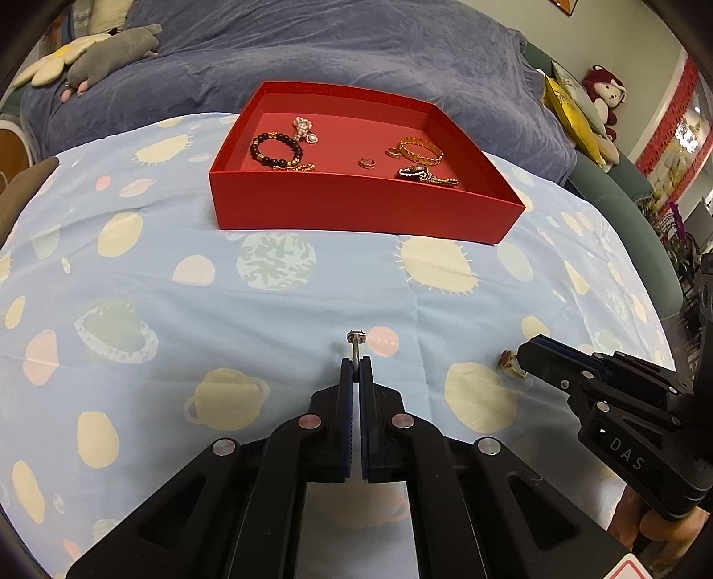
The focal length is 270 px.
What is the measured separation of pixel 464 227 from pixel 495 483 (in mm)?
197

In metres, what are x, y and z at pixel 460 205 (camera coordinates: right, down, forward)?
(0.076, -0.070, 0.187)

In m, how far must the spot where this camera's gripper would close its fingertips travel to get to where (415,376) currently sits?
0.040

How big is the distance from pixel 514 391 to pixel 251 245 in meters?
0.200

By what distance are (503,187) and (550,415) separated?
0.198 metres

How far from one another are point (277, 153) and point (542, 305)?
29.3cm

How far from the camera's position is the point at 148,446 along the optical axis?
9.3 cm

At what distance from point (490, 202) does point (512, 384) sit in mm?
134

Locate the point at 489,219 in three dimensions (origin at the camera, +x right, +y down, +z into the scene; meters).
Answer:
(0.107, -0.066, 0.202)

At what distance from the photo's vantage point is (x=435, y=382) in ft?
0.497

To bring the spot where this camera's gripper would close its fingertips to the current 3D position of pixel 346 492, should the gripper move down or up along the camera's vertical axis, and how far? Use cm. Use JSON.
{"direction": "down", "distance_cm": 5.8}

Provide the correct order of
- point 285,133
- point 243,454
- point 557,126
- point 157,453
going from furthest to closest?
point 557,126
point 285,133
point 157,453
point 243,454

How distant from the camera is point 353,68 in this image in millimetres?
567

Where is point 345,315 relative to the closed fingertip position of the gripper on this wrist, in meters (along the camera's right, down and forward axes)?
(-0.007, -0.026, 0.031)

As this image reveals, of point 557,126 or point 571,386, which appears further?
point 557,126

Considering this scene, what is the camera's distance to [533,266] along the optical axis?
0.785ft

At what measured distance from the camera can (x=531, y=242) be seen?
0.852 ft

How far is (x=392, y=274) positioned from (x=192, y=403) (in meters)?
0.146

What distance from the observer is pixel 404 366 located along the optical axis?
15.3 centimetres

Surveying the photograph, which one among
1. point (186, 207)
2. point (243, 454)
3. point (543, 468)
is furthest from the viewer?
point (186, 207)

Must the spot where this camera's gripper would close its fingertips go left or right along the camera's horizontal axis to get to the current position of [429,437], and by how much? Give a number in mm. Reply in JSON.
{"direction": "right", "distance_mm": 21}

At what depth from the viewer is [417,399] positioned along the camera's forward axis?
0.144 meters

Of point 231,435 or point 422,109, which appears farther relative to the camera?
point 422,109

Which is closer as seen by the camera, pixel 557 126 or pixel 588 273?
pixel 588 273

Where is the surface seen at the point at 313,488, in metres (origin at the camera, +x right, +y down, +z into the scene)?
(-0.021, 0.089, 0.107)

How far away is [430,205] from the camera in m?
0.185

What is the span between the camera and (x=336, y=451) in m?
0.070
